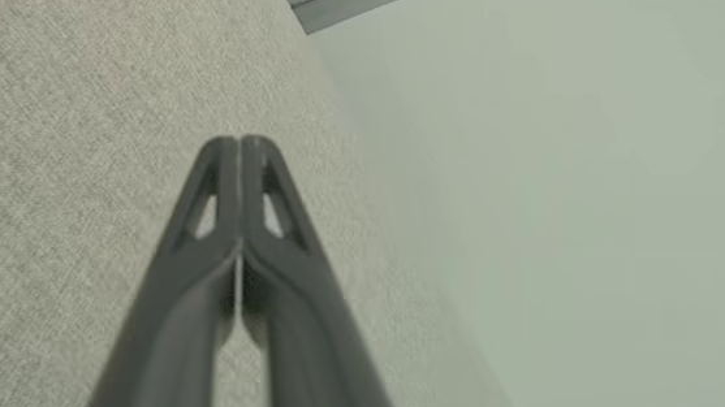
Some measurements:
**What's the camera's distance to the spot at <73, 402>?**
Roughly 17.0 centimeters.

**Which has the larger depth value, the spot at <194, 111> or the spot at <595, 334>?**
The more distant is the spot at <595, 334>.

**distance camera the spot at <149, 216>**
Depth: 21.4 centimeters.

